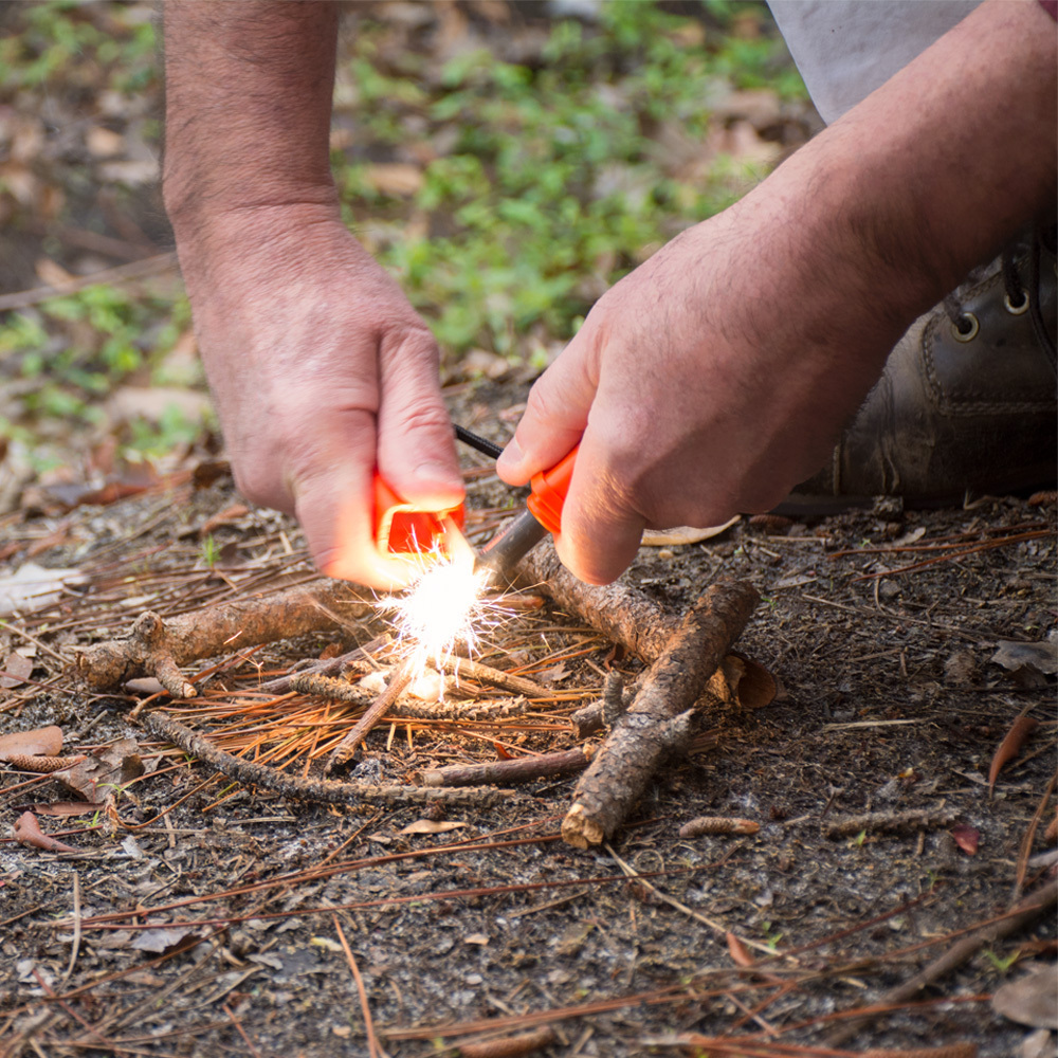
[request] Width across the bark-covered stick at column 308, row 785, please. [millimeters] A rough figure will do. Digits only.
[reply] 7
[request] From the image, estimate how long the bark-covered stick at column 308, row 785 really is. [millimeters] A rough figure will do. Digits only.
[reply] 134
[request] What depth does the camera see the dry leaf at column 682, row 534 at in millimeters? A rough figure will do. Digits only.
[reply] 702
